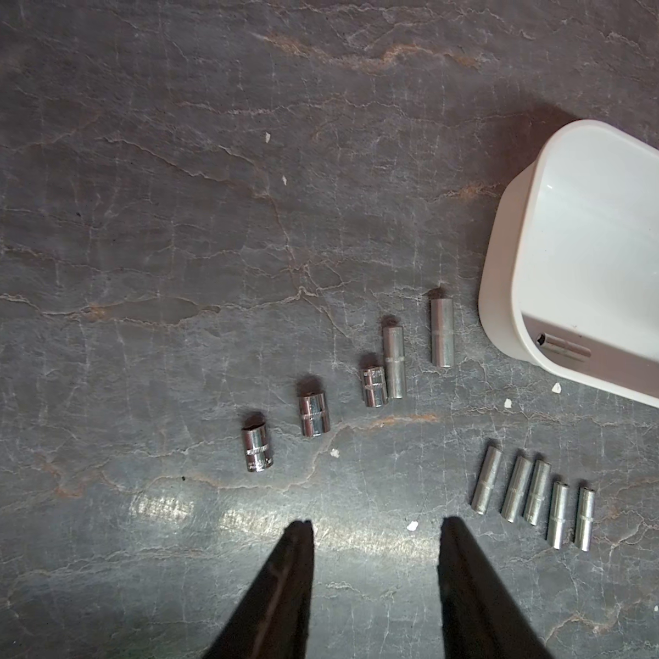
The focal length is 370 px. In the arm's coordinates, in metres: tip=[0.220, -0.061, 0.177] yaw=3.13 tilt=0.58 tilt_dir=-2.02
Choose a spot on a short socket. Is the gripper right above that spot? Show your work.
Short socket: at (311, 403)
Where the gripper would land: (313, 421)
Error right in the picture ≈ -0.001 m
Error up in the picture ≈ 0.011 m
Picture right, in the arm's axes = (cos(yaw), sin(yaw)) = (cos(3.13), sin(3.13)) = (-1.000, 0.012)
Picture up, in the arm's axes = (-sin(yaw), cos(yaw)) = (-0.012, -1.000)
Move = error right × picture right + error up × picture up = -0.001 × (-1.000, 0.012) + 0.011 × (-0.012, -1.000) = (0.001, -0.011) m
New position = tip + move = (0.220, -0.061) + (0.001, -0.011) = (0.221, -0.072) m
Length of the move = √(0.001² + (-0.011)²) = 0.011 m
Lined up (within 0.02 m)? 0.011 < 0.02, so yes
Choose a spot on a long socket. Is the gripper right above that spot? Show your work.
Long socket: at (490, 465)
Where the gripper would land: (313, 421)
Error right in the picture ≈ 0.137 m
Error up in the picture ≈ -0.040 m
Picture right, in the arm's axes = (cos(yaw), sin(yaw)) = (cos(3.13), sin(3.13)) = (-1.000, 0.012)
Picture up, in the arm's axes = (-sin(yaw), cos(yaw)) = (-0.012, -1.000)
Move = error right × picture right + error up × picture up = 0.137 × (-1.000, 0.012) + (-0.040) × (-0.012, -1.000) = (-0.137, 0.042) m
New position = tip + move = (0.220, -0.061) + (-0.137, 0.042) = (0.083, -0.019) m
Length of the move = √((-0.137)² + 0.042²) = 0.143 m
Lined up (within 0.02 m)? 0.143 ≥ 0.02, so no
